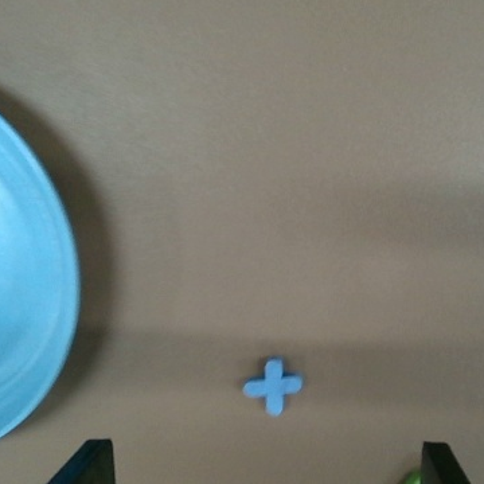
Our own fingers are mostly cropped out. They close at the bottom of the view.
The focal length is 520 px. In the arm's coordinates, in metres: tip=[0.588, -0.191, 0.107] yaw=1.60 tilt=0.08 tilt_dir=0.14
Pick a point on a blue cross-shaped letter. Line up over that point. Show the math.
Blue cross-shaped letter: at (276, 383)
Where the gripper would land: (278, 361)
Error right in the picture ≈ -0.001 m
Error up in the picture ≈ -0.012 m
Picture right, in the arm's axes = (cos(yaw), sin(yaw)) = (cos(1.60), sin(1.60)) = (-0.029, 1.000)
Picture up, in the arm's axes = (-sin(yaw), cos(yaw)) = (-1.000, -0.029)
Move = error right × picture right + error up × picture up = -0.001 × (-0.029, 1.000) + (-0.012) × (-1.000, -0.029) = (0.012, -0.001) m
Target = tip + move = (0.588, -0.191) + (0.012, -0.001) = (0.600, -0.192) m
Length of the move = √(0.012² + (-0.001)²) = 0.012 m
Lined up to begin with (within 0.02 m)? 0.012 < 0.02, so yes
